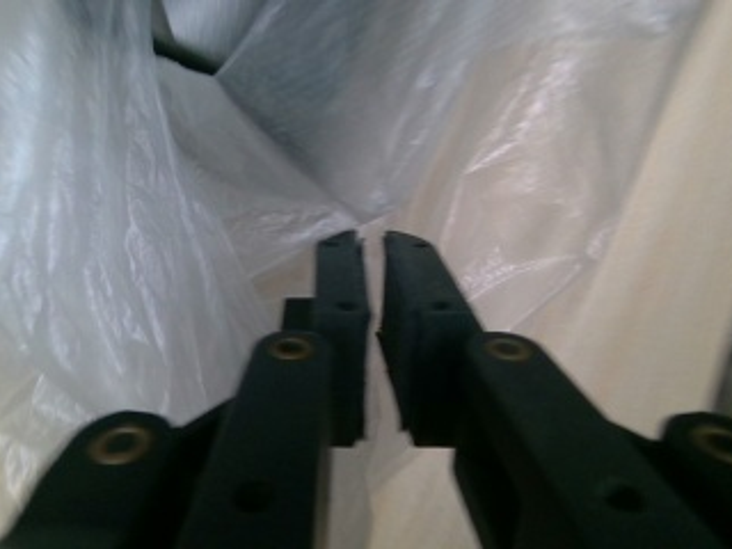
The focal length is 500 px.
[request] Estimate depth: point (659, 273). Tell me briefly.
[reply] 0.143 m.
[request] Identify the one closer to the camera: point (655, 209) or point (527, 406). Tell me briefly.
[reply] Point (527, 406), I think.
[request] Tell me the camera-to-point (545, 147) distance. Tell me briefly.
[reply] Looks like 0.142 m.
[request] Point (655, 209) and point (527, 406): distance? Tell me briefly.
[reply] The distance is about 0.105 m.
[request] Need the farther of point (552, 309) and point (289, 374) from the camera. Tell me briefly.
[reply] I think point (552, 309).
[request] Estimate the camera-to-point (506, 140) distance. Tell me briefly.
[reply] The camera is 0.142 m from point (506, 140).
